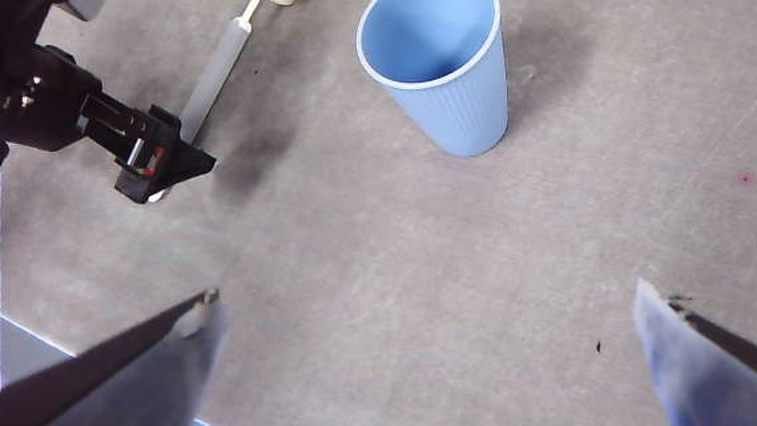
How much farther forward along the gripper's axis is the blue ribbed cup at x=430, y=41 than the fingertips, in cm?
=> 26.9
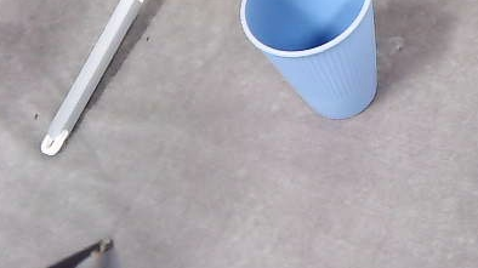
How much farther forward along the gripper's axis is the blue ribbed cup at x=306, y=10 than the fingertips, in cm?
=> 26.8
